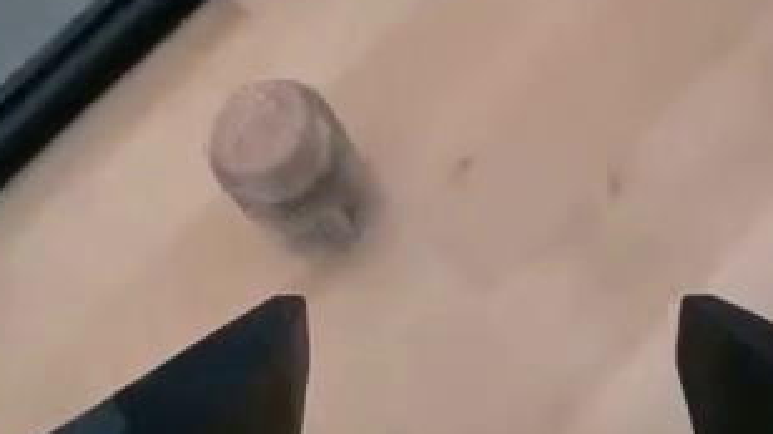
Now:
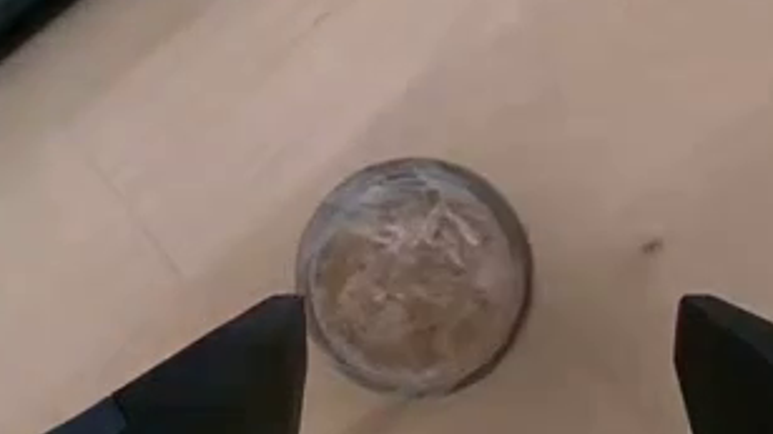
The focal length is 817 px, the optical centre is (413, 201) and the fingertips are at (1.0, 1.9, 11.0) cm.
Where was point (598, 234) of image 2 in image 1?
[429, 161]
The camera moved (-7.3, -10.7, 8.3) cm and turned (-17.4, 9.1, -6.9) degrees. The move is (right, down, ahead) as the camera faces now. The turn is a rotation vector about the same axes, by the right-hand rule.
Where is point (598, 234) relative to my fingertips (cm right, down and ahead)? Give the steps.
In image 1: (429, 161)
Lens distortion: small
With the camera's turn undone = (429, 161) rotated by (17.4, -9.1, 6.9) degrees = (315, -107)
Shift in y = -107 - 234 = -341 px
Pixels from centre = -107 - 201 = -308 px
Depth = (focal length · move down - pixels from centre · move ahead) / shift = (817 · (-10.7) - (-308) · 8.3) / (-341) = (-8741.9 - (-2556.4)) / (-341) = -6185.5 / (-341) = 18.1 cm
Right of the camera = (x - centre x) · depth / focal length = (598 - 413) · 18.1 / 817 = 4.1 cm
Down from the camera = (y - centre y) · depth / focal length = (234 - 201) · 18.1 / 817 = 0.7 cm
Offset = (right, down, depth) - fingertips = (4.1, 0.7, 18.1) - (1.0, 1.9, 11.0) = (3.1, -1.2, 7.1) cm
Between the fingers? no
